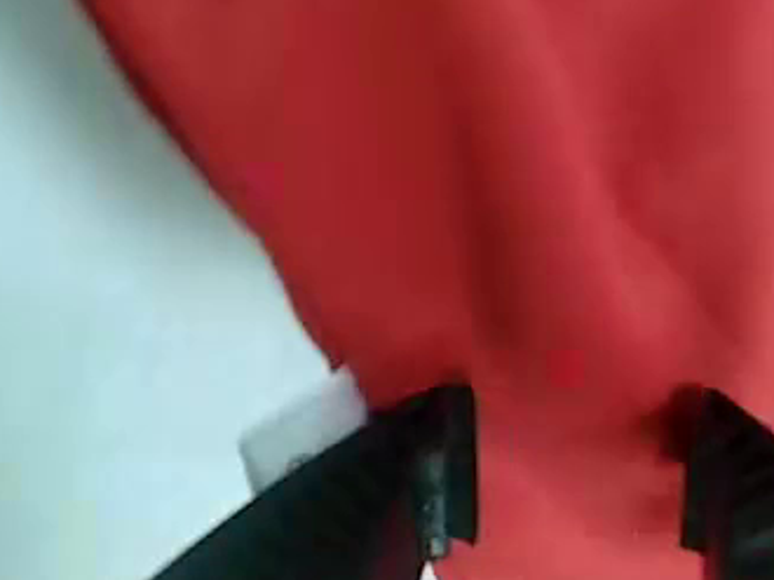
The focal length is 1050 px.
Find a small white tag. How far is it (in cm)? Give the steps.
Pixel: (324, 416)
Opposite edges: (248, 466), (359, 392)
Size in pixels = √((359 - 248)² + (466 - 392)²) = 133 px
Physical size ≈ 1.8 cm
Distance from the camera = focal length × physical size / size in pixels = 1050 × 1.8 / 133 = 14.2 cm
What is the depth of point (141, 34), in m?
0.127
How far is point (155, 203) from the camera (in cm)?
13.3
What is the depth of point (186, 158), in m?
0.133
